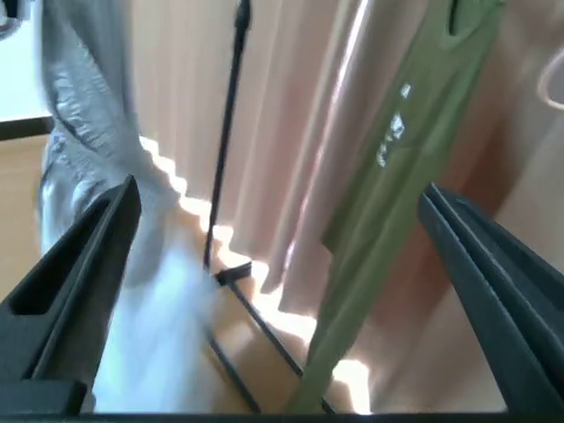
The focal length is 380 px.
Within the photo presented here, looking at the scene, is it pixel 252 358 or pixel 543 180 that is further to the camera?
pixel 252 358

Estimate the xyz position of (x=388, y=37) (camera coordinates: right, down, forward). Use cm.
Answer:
(18.6, -30.6, 68.2)

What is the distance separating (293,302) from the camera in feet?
3.754

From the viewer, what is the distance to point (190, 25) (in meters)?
1.024

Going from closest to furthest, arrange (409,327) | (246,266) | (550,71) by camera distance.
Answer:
(550,71), (409,327), (246,266)

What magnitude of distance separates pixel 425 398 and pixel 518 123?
2.148 feet

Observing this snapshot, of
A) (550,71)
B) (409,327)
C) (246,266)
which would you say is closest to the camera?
(550,71)

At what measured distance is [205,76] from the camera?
3.540ft

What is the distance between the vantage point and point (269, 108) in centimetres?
91.1

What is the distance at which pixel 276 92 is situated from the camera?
2.853 feet

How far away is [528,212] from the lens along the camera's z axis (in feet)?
2.034

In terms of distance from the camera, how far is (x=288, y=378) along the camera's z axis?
988 mm

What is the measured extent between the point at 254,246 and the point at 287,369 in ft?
1.233

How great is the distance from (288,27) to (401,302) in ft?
2.099

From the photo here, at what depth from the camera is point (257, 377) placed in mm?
978

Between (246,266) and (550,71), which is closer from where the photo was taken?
(550,71)

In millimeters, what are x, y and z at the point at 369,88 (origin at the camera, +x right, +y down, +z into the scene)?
(165, -232, 734)

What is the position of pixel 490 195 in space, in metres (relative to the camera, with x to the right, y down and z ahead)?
(0.341, -0.026, 0.649)

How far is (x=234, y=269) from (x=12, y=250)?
0.723 meters

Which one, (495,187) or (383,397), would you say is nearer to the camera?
(495,187)

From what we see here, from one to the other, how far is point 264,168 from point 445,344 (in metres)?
0.583

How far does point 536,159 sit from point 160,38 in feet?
3.455

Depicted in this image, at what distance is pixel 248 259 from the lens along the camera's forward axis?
4.139 ft
